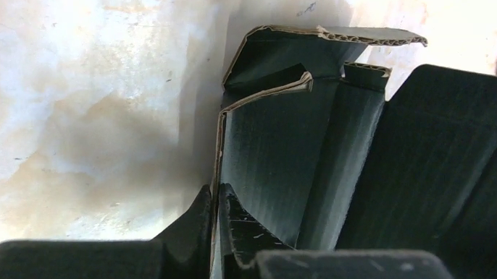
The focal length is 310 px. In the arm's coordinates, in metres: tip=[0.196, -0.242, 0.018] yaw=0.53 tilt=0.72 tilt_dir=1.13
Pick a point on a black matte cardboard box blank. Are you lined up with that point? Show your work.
Black matte cardboard box blank: pixel (358, 172)
Going straight down, the gripper lands at: (209, 184)
Error right in the picture ≈ 0.079 m
Error up in the picture ≈ -0.006 m, ignoring height (the point only appears above the landing spot because of the viewpoint)
Picture right, in the arm's axes = (cos(yaw), sin(yaw)) = (cos(0.53), sin(0.53)) = (0.863, 0.506)
Picture up, in the arm's axes = (-sin(yaw), cos(yaw)) = (-0.506, 0.863)
Move = error right · picture right + error up · picture up = 0.079 · (0.863, 0.506) + (-0.006) · (-0.506, 0.863) = (0.071, 0.035) m
Goal = tip + move = (0.196, -0.242) + (0.071, 0.035) = (0.267, -0.207) m
Length of the move = √(0.071² + 0.035²) = 0.079 m
Lined up (within 0.02 m)? 0.079 ≥ 0.02, so no
